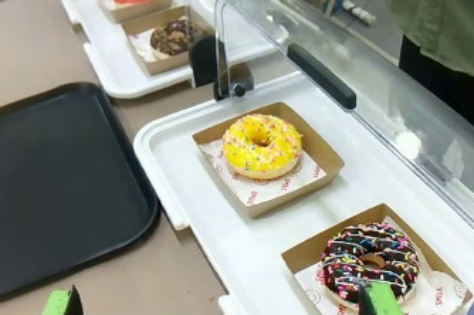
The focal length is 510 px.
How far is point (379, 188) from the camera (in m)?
0.583
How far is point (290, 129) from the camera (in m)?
0.618
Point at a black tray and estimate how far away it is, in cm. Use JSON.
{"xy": [46, 189], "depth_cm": 61.2}
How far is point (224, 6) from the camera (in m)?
0.589
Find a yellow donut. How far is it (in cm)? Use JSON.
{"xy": [263, 146], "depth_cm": 61.4}
